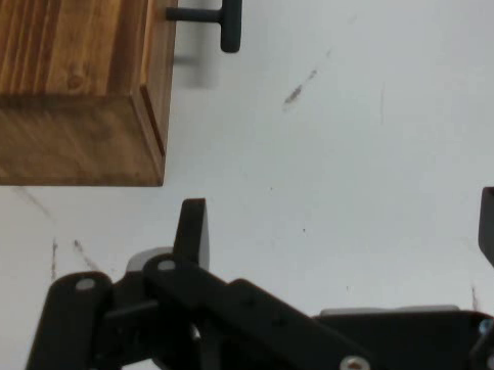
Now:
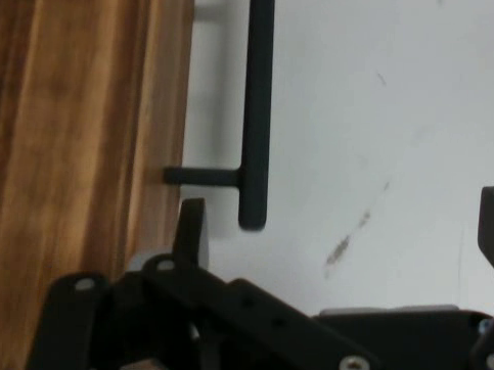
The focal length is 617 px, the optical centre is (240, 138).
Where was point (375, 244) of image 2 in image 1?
[321, 90]
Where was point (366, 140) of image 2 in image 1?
[313, 23]
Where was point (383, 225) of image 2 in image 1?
[326, 77]
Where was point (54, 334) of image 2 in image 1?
on the gripper
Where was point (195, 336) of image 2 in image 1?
on the gripper
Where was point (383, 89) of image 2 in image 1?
out of view
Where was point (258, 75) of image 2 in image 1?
out of view
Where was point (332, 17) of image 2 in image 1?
out of view
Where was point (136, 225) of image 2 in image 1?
[154, 2]
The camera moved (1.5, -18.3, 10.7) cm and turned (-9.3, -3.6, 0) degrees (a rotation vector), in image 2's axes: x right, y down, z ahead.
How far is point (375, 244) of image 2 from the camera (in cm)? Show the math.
In image 1: (321, 90)
Lens distortion: small
With the camera's turn undone = (321, 90) rotated by (9.3, 3.6, 0) degrees = (364, -14)
Shift in y = -14 - 244 = -258 px
Pixels from centre = -14 - 138 = -152 px
Depth = (focal length * move down - pixels from centre * move ahead) / shift = (617 * (-18.3) - (-152) * 10.7) / (-258) = (-11291.1 - (-1626.4)) / (-258) = -9664.7 / (-258) = 37.5 cm
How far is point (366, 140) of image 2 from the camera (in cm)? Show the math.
In image 1: (313, 23)
Lens distortion: small
With the camera's turn undone = (313, 23) rotated by (9.3, 3.6, 0) degrees = (357, -87)
Shift in y = -87 - 140 = -227 px
Pixels from centre = -87 - 138 = -225 px
Depth = (focal length * move down - pixels from centre * move ahead) / shift = (617 * (-18.3) - (-225) * 10.7) / (-227) = (-11291.1 - (-2407.5)) / (-227) = -8883.6 / (-227) = 39.1 cm
